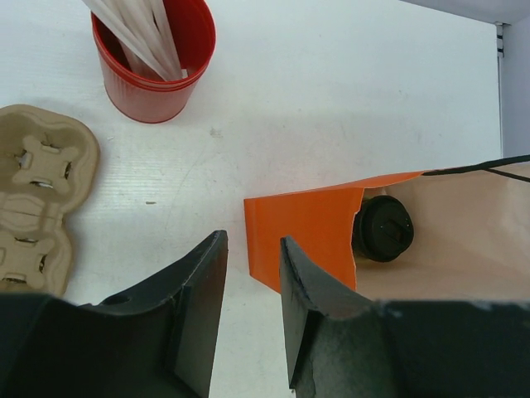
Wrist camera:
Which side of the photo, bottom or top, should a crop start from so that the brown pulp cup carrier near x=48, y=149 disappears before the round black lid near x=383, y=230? Top
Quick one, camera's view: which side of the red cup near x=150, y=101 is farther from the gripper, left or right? Left
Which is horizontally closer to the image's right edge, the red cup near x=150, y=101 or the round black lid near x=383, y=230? The round black lid
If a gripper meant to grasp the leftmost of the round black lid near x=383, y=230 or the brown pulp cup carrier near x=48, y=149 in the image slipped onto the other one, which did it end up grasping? The round black lid
